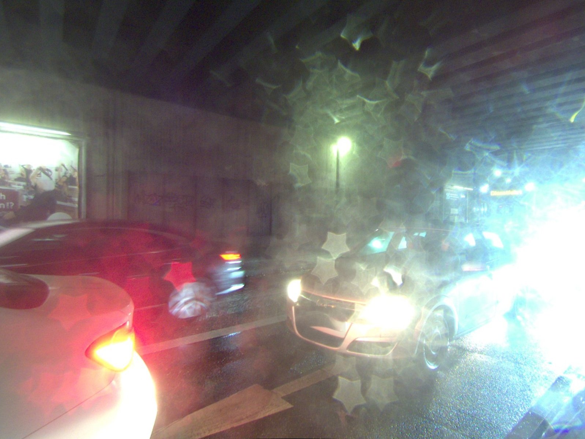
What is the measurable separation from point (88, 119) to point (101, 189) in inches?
71.8

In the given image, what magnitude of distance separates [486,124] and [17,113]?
16420 mm

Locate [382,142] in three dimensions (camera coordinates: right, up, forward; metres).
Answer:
(4.82, 3.97, 19.27)

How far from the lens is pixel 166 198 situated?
11.3 m

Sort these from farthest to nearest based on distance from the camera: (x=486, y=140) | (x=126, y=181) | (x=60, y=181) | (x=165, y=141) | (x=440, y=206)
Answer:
(x=440, y=206) → (x=486, y=140) → (x=165, y=141) → (x=126, y=181) → (x=60, y=181)

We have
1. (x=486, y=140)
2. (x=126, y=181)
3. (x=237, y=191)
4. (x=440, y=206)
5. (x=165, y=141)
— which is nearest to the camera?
(x=126, y=181)

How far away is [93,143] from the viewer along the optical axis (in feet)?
32.5

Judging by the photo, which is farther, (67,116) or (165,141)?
(165,141)

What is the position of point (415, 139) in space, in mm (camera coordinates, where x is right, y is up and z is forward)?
(6378, 3972, 18709)

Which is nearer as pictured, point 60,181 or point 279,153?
point 60,181

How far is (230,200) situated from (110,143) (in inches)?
165

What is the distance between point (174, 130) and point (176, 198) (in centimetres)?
207

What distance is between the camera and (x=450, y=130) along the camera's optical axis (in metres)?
16.8

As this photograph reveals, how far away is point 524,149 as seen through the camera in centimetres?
2092

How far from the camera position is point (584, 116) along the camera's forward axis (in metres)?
13.7

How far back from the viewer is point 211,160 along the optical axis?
40.4ft

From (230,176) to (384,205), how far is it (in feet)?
31.1

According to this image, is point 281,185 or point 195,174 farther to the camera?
point 281,185

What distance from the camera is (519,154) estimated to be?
73.7 ft

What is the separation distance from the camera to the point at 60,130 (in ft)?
28.9

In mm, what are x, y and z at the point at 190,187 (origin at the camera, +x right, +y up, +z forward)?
(-3315, 1007, 11826)

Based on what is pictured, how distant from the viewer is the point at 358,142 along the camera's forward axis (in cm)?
1952

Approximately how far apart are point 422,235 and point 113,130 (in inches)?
351
